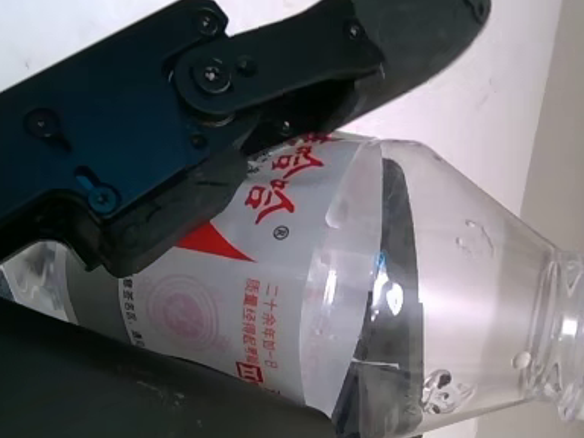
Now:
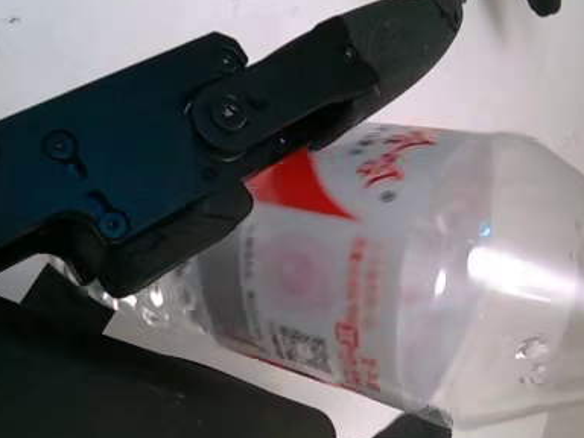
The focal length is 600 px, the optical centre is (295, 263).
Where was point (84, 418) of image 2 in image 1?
on the gripper
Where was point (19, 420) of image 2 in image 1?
on the gripper
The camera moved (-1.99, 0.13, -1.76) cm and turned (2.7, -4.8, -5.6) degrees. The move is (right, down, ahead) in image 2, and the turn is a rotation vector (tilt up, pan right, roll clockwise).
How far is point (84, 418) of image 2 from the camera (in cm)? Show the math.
In image 1: it moves with the camera, so can't triangulate
Depth by eye ≈ 6.0 cm
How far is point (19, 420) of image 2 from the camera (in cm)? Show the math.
In image 1: it moves with the camera, so can't triangulate
Depth by eye ≈ 5.5 cm
